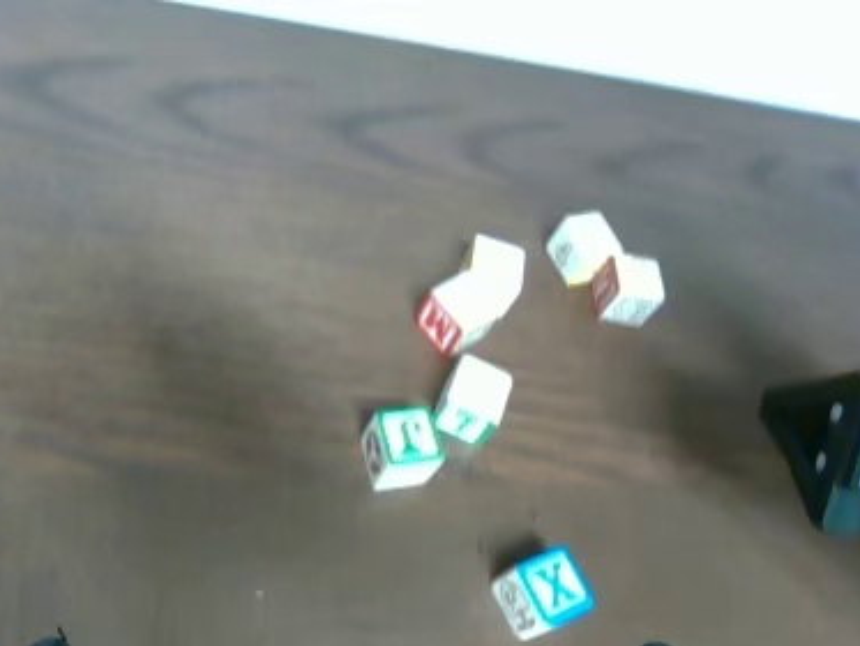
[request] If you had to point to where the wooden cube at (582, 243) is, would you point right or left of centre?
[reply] right
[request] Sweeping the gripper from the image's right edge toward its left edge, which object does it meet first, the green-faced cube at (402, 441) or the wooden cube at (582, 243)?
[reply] the wooden cube
